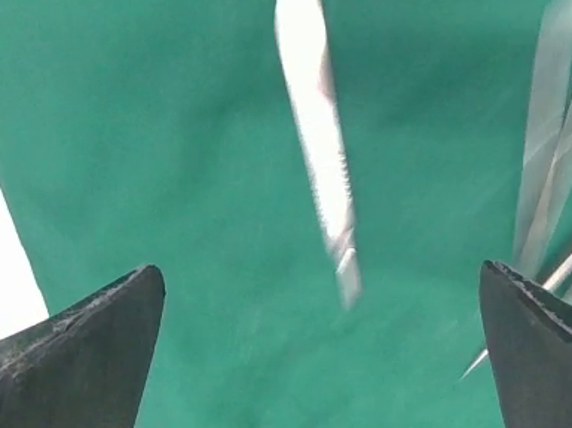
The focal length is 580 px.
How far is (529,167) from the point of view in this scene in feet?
0.667

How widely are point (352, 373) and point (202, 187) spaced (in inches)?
4.62

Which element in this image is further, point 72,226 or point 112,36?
point 72,226

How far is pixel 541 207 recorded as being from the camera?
21.0 cm

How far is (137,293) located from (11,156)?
0.569ft

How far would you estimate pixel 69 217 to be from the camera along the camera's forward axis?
28.4 cm

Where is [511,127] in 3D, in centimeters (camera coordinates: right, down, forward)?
(8.0, -3.1, 19.7)

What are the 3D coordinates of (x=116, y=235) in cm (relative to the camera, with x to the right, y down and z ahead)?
(-7.8, 1.0, 28.2)

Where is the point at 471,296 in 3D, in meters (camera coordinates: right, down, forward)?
(0.079, 0.035, 0.241)

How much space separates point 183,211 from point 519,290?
174mm

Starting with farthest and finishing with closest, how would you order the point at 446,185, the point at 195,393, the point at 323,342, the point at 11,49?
the point at 195,393
the point at 323,342
the point at 11,49
the point at 446,185

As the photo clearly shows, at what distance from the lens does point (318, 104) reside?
215mm

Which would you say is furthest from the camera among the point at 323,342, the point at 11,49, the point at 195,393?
the point at 195,393

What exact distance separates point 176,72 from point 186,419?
209 mm

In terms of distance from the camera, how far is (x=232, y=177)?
0.803 ft

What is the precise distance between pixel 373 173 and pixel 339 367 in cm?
11.1

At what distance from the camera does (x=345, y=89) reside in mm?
209

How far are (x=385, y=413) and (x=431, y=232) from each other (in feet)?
0.374

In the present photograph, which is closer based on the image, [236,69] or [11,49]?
[236,69]

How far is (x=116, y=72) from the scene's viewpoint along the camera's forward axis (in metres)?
0.234

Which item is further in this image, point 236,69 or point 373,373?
point 373,373

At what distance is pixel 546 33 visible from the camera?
0.582 feet

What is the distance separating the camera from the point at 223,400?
32.5 centimetres
